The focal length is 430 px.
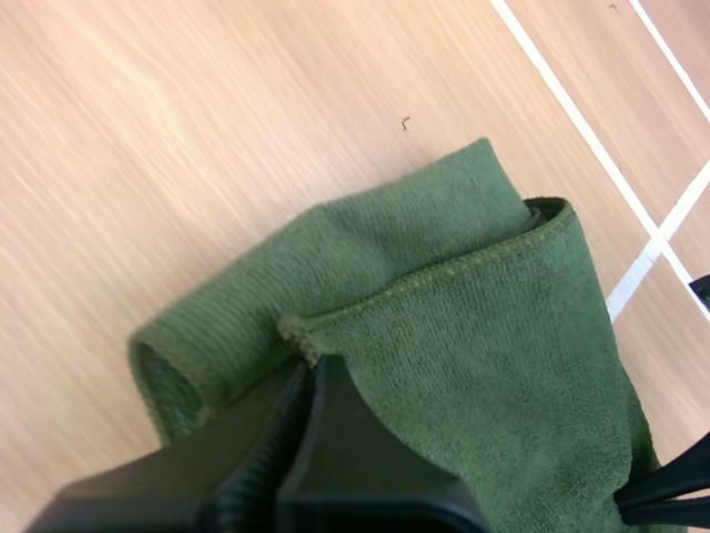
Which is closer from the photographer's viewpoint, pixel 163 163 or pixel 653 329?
pixel 163 163

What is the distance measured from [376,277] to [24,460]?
0.12 metres

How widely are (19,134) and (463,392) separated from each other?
0.17 metres

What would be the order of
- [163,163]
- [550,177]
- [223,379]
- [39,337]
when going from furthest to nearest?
[550,177] → [163,163] → [39,337] → [223,379]

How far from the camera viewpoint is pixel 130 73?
0.16m

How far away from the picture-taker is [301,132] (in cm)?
19.0

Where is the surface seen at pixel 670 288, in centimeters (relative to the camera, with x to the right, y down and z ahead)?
(20.4, 1.6, 28.3)

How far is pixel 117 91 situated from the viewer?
160 mm

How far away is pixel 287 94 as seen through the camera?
192 mm

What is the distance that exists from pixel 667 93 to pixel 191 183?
0.38 metres

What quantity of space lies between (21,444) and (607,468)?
21.3cm

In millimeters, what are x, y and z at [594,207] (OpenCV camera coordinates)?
(144, -35, 268)

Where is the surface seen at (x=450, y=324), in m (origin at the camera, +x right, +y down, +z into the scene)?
(0.031, 0.021, 0.150)

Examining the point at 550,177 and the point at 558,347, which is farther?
the point at 550,177

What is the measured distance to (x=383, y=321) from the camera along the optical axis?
13.6cm

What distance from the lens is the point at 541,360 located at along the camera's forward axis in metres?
0.17

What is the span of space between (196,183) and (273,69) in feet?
0.22

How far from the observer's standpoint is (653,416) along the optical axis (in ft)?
0.81

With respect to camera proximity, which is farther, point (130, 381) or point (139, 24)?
point (139, 24)

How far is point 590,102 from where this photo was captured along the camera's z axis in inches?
11.60

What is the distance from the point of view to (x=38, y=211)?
0.459 ft

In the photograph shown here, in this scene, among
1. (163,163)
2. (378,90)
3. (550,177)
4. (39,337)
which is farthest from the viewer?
(550,177)

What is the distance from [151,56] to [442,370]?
0.536 feet
